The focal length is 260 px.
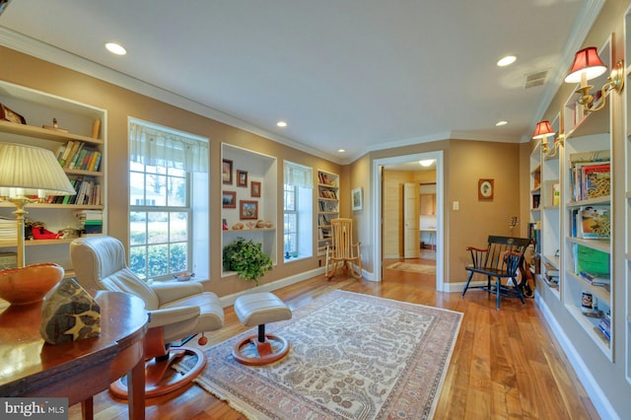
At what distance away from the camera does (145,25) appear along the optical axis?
1740mm

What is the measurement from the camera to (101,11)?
63.8 inches

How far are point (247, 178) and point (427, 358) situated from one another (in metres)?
3.17

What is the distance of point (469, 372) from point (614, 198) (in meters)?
1.43

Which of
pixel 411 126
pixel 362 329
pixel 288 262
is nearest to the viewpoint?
pixel 362 329

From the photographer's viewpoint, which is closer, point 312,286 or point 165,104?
point 165,104

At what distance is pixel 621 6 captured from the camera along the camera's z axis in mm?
1324

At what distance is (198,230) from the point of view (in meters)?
3.20

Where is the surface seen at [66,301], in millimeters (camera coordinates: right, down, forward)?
(-696, 255, 731)

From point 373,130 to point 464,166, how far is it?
1.50 meters

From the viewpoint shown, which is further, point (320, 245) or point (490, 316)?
point (320, 245)

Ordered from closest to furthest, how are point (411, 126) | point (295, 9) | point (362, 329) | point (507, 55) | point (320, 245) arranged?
point (295, 9)
point (507, 55)
point (362, 329)
point (411, 126)
point (320, 245)

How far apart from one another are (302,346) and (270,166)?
2734mm

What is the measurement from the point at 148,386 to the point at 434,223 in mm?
7909

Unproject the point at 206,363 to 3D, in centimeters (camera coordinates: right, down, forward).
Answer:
(-82, 116, 198)

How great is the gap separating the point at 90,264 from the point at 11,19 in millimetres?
1658

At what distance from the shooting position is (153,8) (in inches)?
62.8

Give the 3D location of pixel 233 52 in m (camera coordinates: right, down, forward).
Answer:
(-0.64, -1.22, 2.03)

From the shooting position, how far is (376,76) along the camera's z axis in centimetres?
234

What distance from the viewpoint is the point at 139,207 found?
273 cm

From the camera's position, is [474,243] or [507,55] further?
[474,243]

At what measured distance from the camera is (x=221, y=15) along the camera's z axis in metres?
1.65

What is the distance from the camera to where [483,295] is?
3709 mm
